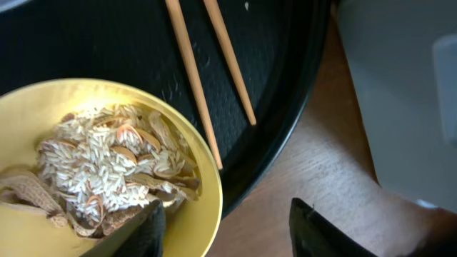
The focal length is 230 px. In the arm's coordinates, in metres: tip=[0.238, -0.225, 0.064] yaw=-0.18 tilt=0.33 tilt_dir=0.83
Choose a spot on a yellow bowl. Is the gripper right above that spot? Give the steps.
Yellow bowl: pixel (36, 106)
Going straight down, the gripper lands at: (217, 182)
Gap right in the image ≈ -0.088 m
Gap up in the image ≈ 0.041 m
Image right, in the arm's axes = (cos(yaw), sin(yaw)) = (cos(-0.18), sin(-0.18)) = (0.984, -0.179)
Image up, in the arm's axes = (-sin(yaw), cos(yaw)) = (0.179, 0.984)
Move = gap right * image right + gap up * image up = -0.088 * (0.984, -0.179) + 0.041 * (0.179, 0.984) = (-0.079, 0.056) m
Target = tip + move = (0.238, -0.225) + (-0.079, 0.056) = (0.159, -0.169) m
Distance to move = sqrt((-0.079)^2 + 0.056^2) = 0.097 m
Lined up (within 0.02 m)? 0.097 >= 0.02, so no
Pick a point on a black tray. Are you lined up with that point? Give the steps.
Black tray: pixel (105, 39)
Going straight down, the gripper lands at: (217, 182)
Gap right in the image ≈ -0.063 m
Gap up in the image ≈ 0.078 m
Image right, in the arm's axes = (cos(yaw), sin(yaw)) = (cos(-0.18), sin(-0.18)) = (0.984, -0.179)
Image up, in the arm's axes = (-sin(yaw), cos(yaw)) = (0.179, 0.984)
Move = gap right * image right + gap up * image up = -0.063 * (0.984, -0.179) + 0.078 * (0.179, 0.984) = (-0.048, 0.088) m
Target = tip + move = (0.238, -0.225) + (-0.048, 0.088) = (0.190, -0.137) m
Distance to move = sqrt((-0.048)^2 + 0.088^2) = 0.100 m
Lined up (within 0.02 m)? 0.100 >= 0.02, so no
